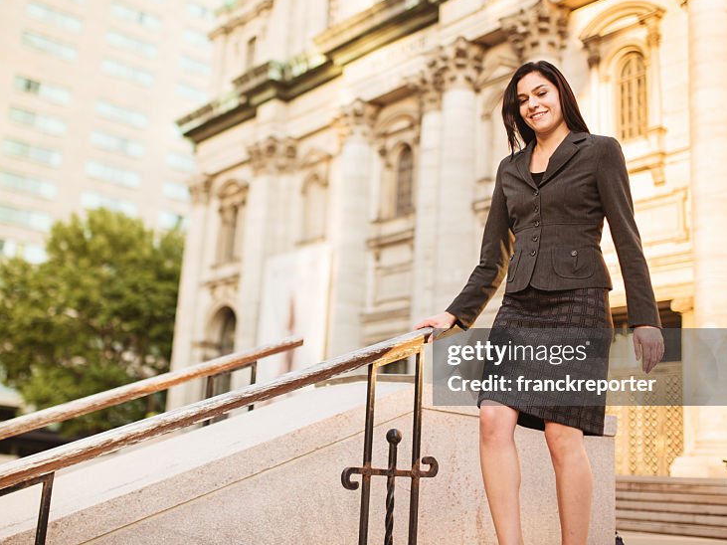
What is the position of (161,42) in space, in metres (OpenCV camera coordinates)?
(-14.56, -16.59, 56.49)

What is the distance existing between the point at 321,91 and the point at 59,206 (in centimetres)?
2979

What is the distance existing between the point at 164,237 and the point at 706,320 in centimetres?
2707

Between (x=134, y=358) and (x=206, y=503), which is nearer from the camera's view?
(x=206, y=503)

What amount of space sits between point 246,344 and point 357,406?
77.1ft

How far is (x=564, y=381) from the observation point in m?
2.98

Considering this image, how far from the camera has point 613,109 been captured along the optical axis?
18.2 m

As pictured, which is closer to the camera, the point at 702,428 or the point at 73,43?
the point at 702,428

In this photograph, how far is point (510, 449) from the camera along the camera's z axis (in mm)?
2995

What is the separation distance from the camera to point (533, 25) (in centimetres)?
1908

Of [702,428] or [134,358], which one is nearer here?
[702,428]

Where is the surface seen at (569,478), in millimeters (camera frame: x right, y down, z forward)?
(758, 761, 2946)

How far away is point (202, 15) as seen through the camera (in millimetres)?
58782

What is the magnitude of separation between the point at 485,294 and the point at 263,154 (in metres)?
25.6

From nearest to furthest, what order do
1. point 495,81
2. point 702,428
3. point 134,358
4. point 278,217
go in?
point 702,428
point 495,81
point 278,217
point 134,358

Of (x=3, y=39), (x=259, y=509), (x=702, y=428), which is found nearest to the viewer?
(x=259, y=509)

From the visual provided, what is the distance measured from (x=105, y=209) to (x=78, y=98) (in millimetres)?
20690

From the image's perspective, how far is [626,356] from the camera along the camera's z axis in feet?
49.7

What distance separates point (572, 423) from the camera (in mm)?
2968

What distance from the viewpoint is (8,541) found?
10.0ft

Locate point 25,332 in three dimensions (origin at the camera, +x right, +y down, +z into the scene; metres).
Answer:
(-13.27, 2.36, 30.54)

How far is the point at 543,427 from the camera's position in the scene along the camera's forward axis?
3.05 meters

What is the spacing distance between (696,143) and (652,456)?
241 inches
